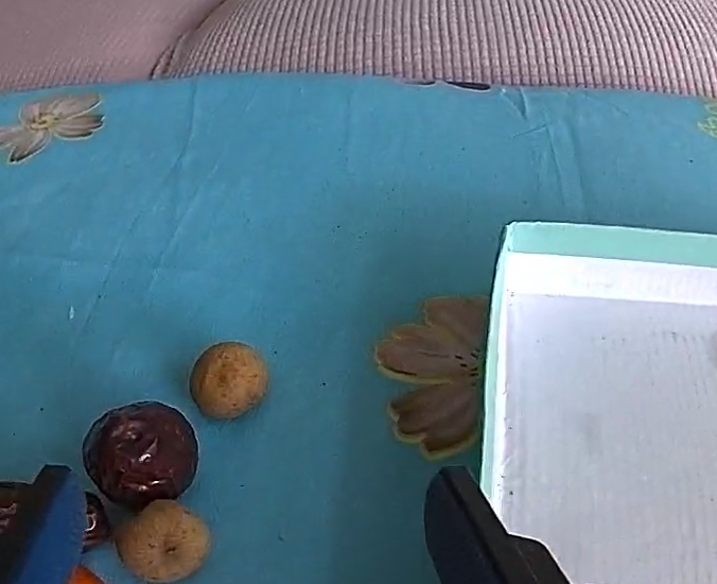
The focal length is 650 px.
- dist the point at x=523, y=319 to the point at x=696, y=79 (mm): 281
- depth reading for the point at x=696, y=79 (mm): 387
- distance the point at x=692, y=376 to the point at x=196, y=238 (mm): 211
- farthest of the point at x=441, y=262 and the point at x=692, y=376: point at x=441, y=262
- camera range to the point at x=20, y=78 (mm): 476
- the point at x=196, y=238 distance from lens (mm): 281
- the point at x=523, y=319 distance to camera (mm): 231
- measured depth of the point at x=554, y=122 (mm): 330
